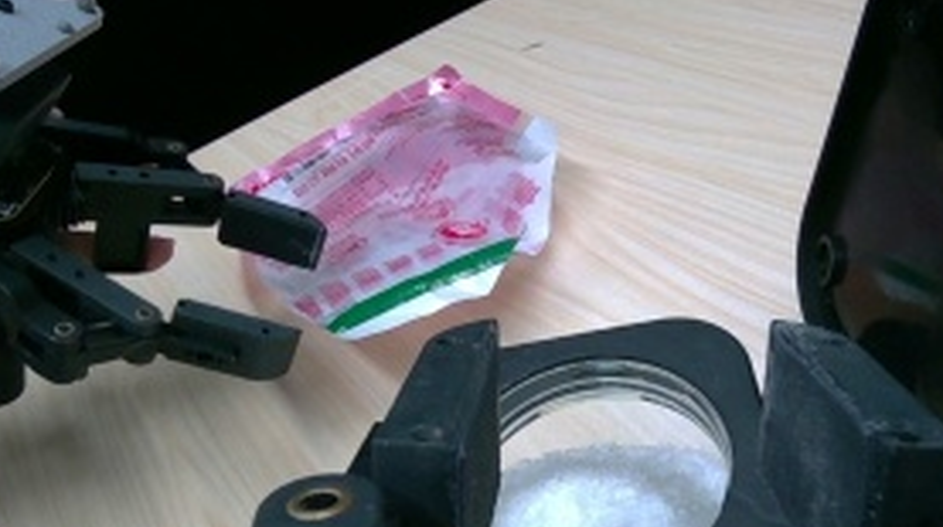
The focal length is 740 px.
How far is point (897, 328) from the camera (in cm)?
10.3
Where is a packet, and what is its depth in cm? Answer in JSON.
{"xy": [423, 178], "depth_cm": 34.5}
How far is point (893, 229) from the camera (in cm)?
12.0
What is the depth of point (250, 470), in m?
0.277
